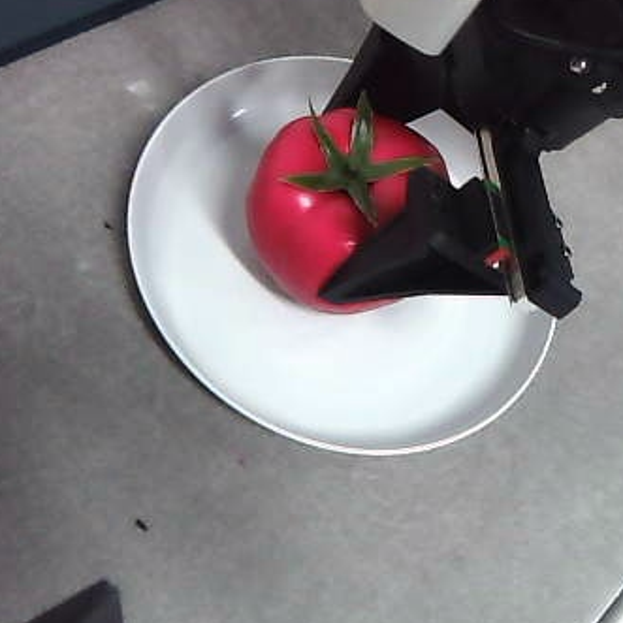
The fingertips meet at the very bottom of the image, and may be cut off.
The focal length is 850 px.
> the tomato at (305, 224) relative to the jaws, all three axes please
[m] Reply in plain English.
Estimate: 0.043 meters to the left, 0.021 meters up and 0.204 meters forward.
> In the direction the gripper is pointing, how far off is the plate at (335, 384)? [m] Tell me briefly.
Roughly 0.225 meters ahead of the tips.
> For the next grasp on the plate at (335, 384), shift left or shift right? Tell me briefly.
Should be left.
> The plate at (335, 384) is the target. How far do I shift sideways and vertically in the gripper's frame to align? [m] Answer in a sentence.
In the gripper's own frame, pointing the fingers straight at the plate at (335, 384) calls for a shift of 0.037 meters to the left and 0.048 meters down.
